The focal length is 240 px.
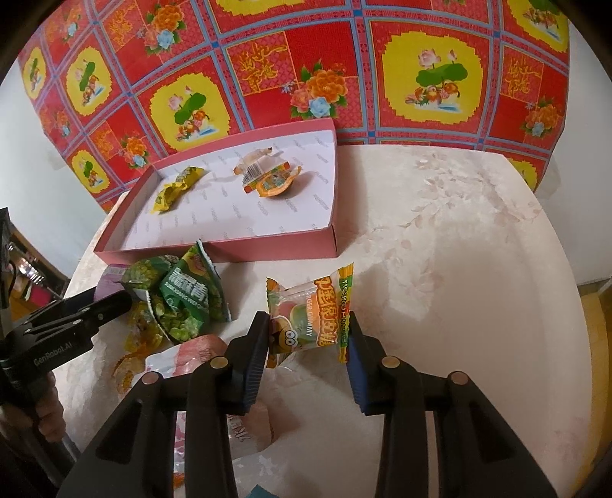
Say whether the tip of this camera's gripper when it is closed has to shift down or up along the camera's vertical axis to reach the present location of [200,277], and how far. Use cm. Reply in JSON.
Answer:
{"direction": "up", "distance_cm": 2.3}

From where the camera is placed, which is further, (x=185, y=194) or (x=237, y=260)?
(x=185, y=194)

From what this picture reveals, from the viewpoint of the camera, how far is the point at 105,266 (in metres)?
0.223

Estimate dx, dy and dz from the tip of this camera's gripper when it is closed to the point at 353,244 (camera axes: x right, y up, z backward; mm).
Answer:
(33, 45, -38)

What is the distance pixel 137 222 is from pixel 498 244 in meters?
0.393

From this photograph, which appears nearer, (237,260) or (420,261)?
(420,261)

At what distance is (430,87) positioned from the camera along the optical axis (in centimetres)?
17.3

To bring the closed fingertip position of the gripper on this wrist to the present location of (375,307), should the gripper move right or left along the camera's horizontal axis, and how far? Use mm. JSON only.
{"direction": "right", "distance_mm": 41}

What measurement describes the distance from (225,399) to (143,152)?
1.240 feet

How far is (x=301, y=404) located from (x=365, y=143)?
27.0 centimetres

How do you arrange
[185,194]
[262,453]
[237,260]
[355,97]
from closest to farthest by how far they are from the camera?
[262,453]
[237,260]
[355,97]
[185,194]

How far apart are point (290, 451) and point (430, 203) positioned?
0.203 m

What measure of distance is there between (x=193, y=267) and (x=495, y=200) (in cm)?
25.2

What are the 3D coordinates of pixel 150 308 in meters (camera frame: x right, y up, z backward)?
(-0.096, -0.031, -0.118)

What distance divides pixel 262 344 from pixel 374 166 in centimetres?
19.7

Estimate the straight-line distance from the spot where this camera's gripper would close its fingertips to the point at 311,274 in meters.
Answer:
0.039

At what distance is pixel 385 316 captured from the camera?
0.435ft

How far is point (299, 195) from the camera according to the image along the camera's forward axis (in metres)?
0.207

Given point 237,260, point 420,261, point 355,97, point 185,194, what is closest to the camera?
point 420,261

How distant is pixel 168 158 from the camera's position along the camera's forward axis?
281 millimetres

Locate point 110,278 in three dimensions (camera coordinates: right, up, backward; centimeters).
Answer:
(-18.4, -2.0, -16.2)

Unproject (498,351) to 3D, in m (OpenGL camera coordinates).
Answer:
(0.116, -0.057, -0.097)

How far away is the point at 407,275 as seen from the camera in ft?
0.472

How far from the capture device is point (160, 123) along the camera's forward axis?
24.0 centimetres

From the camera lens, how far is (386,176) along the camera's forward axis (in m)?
0.204

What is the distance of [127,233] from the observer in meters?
0.247

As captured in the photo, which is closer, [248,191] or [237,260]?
[237,260]
